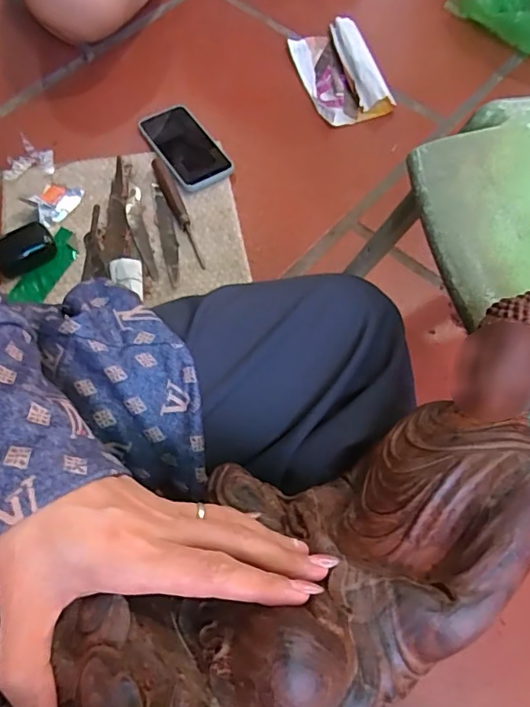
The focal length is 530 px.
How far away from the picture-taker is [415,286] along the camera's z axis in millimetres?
655

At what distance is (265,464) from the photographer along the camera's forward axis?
0.378 m

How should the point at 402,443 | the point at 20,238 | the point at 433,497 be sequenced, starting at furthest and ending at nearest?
the point at 20,238
the point at 402,443
the point at 433,497

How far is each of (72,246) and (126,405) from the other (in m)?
0.408

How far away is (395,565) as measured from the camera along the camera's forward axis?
27.7 centimetres

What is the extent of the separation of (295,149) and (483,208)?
0.429 meters

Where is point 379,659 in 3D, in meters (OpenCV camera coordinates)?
(0.051, 0.138, 0.238)

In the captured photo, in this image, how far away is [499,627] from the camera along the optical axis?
1.634 ft

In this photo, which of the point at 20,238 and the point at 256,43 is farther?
the point at 256,43

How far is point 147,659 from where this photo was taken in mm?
216

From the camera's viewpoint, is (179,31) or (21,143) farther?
(179,31)

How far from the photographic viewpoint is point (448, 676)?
47.9 cm

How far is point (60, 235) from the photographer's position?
2.217ft

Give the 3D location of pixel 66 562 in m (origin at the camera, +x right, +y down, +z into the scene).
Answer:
(-0.084, 0.088, 0.222)

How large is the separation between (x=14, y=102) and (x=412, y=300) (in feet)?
2.120

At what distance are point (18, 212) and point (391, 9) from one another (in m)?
0.698

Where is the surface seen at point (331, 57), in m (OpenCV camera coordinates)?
(0.103, -0.467, 0.831)

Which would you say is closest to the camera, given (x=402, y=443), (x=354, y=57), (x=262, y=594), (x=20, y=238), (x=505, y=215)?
(x=262, y=594)

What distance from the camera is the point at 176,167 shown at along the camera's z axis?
2.352ft

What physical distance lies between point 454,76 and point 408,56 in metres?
0.085

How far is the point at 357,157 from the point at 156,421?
21.99 inches

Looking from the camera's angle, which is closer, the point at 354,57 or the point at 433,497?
the point at 433,497

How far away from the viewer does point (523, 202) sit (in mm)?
391
